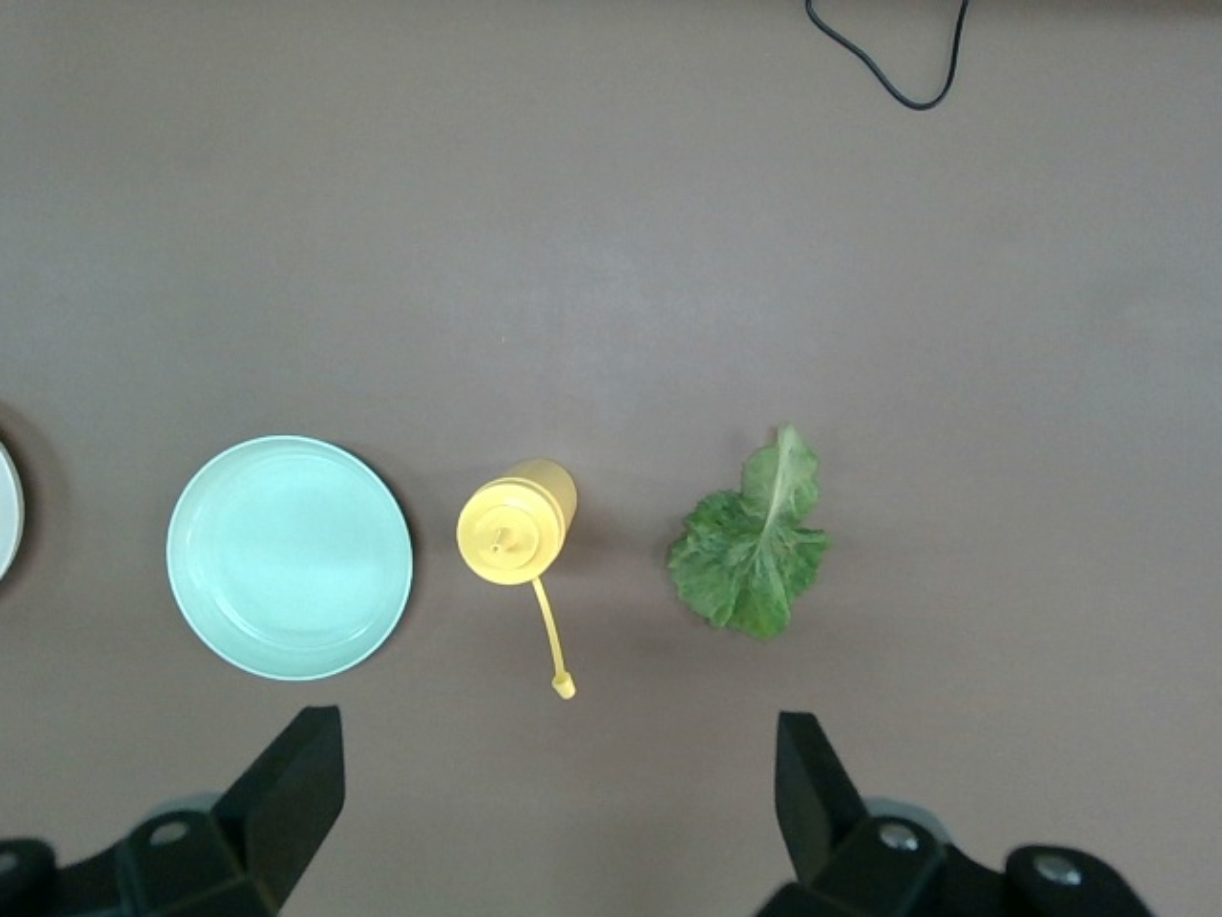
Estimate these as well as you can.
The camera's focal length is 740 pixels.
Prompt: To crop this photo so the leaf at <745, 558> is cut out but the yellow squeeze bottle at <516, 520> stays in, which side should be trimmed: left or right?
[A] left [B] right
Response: B

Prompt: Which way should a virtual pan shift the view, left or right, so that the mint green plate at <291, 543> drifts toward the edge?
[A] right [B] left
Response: A

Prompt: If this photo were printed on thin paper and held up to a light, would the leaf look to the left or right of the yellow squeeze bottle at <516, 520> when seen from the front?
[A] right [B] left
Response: A

